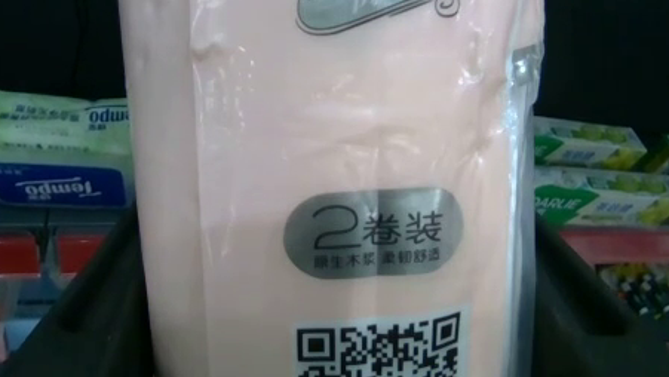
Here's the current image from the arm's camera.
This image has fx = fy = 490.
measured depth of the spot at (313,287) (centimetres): 8
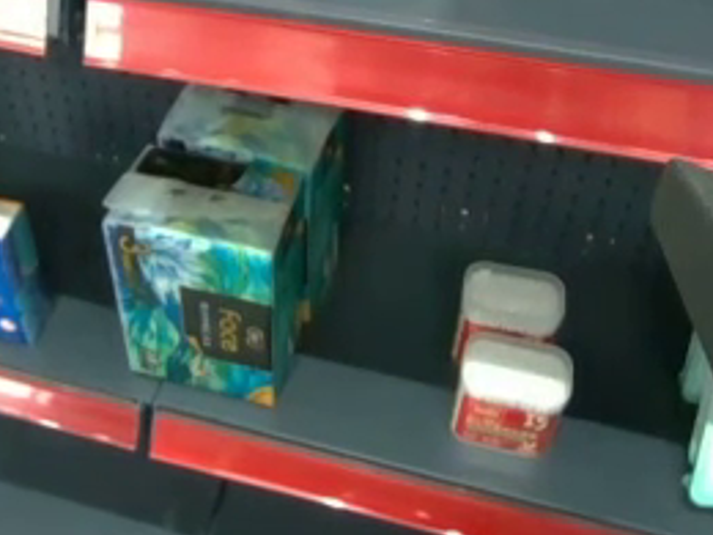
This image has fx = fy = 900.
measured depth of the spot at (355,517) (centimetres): 105
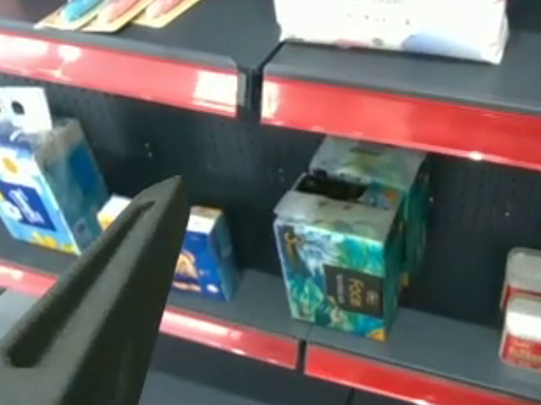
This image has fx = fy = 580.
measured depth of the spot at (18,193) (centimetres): 83
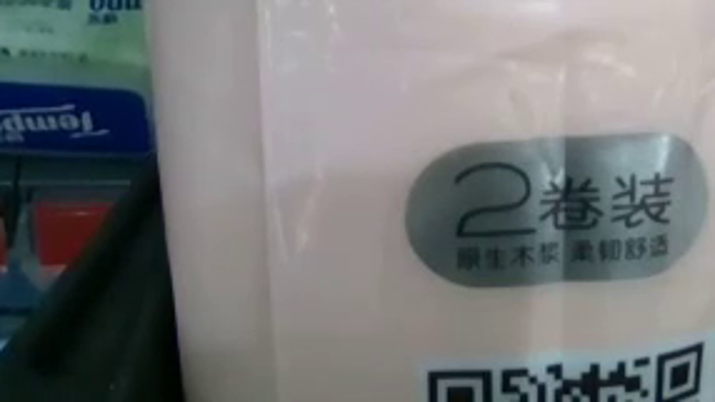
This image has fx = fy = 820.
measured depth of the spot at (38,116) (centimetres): 37
